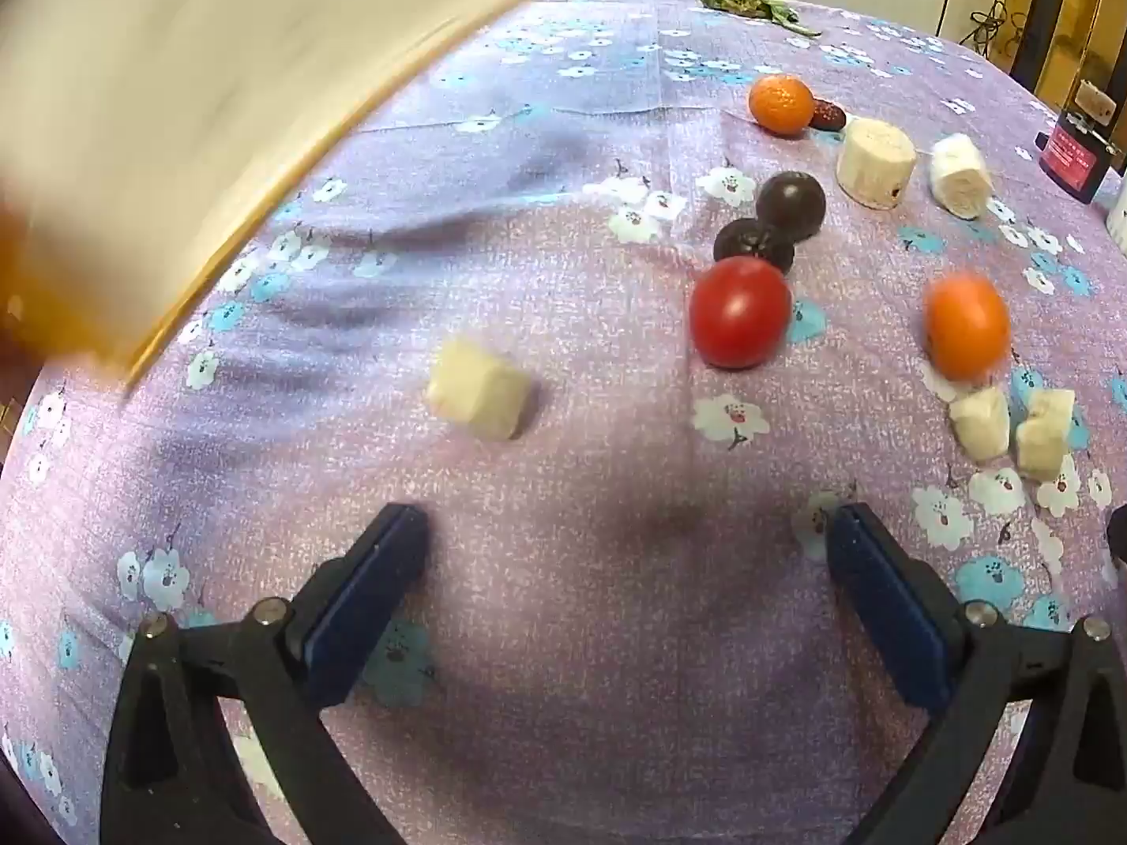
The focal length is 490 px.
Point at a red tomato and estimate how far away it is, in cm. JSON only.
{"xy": [739, 306], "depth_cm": 12.3}
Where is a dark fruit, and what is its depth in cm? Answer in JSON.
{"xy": [752, 238], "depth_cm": 14.4}
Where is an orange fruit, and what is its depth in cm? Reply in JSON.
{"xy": [963, 313], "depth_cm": 11.8}
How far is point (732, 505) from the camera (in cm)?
11.5
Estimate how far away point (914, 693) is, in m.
0.058
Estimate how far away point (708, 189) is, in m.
0.187
